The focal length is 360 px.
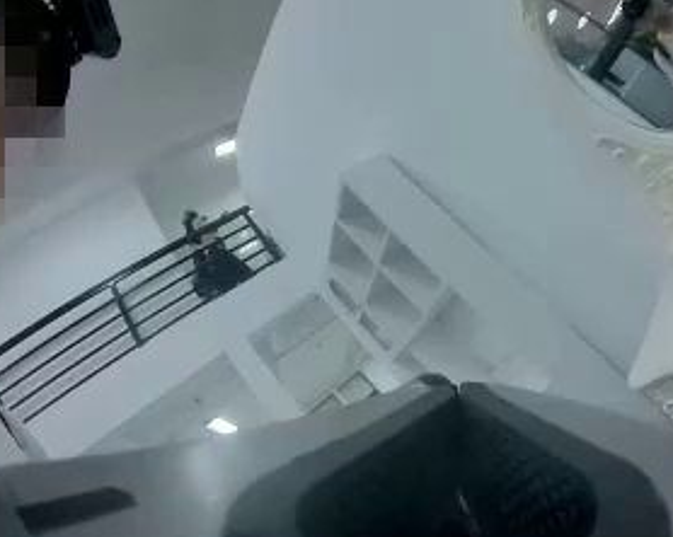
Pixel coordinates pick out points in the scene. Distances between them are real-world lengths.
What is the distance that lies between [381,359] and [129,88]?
14.679ft

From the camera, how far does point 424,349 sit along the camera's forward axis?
6.064ft

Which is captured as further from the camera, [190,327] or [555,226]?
[190,327]

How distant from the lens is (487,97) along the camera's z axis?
0.988 m

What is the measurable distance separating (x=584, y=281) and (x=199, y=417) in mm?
4175

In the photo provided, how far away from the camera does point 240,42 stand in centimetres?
439.8

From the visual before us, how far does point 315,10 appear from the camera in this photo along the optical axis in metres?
1.476

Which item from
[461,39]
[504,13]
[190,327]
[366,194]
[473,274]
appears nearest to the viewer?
[504,13]

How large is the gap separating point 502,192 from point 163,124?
477.7cm

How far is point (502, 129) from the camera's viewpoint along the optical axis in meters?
1.011

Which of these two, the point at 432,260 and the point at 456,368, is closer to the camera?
the point at 432,260

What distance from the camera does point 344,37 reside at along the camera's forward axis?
4.600 ft

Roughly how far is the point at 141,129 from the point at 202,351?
10.077ft

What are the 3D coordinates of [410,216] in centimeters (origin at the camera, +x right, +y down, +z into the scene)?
(29.0, -20.6, 144.8)

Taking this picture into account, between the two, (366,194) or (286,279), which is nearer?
(366,194)

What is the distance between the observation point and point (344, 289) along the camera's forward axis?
6.823 ft

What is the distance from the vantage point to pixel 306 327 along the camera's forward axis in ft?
13.900

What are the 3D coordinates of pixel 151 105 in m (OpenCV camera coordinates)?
(-2.474, -1.949, 4.468)

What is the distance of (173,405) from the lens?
11.351ft

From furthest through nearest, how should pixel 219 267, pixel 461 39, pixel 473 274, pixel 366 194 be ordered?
pixel 219 267 → pixel 366 194 → pixel 473 274 → pixel 461 39

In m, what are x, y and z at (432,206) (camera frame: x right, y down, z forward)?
(0.390, -0.254, 1.477)

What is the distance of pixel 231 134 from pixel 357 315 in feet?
12.675

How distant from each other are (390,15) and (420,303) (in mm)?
1155
